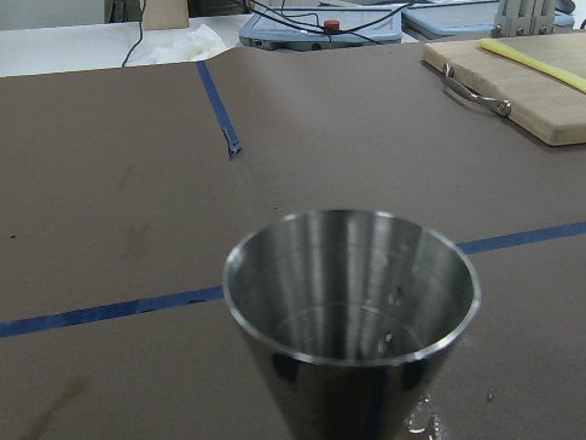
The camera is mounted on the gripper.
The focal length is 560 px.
(1) depth check: the surface at <505, 21> beyond the surface at <302, 184>?
Solution: Yes.
(2) Between the surface at <410, 349> and the surface at <295, 59>, what's the distance, in centimeters?
Solution: 53.1
(3) So how much further back is the surface at <295, 59> than the surface at <584, 194>, then, in centimeters?
Solution: 25.8
